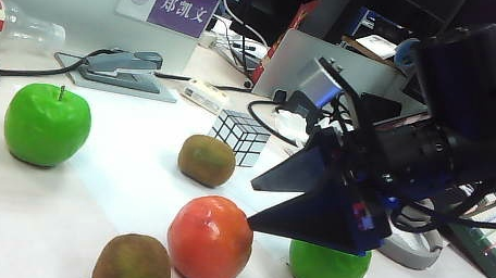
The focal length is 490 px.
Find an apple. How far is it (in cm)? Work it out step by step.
Pixel: (47, 118)
Endpoints: (5, 114), (87, 135)
Apparent size = √((87 - 5)² + (135 - 114)²) = 85 px
Physical size ≈ 7.8 cm
Distance = focal length × physical size / apparent size = 490 × 7.8 / 85 = 45.0 cm
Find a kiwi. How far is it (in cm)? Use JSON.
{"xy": [132, 268], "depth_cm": 35.5}
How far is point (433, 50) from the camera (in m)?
0.37
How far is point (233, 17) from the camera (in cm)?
122.4
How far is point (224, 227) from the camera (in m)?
0.43
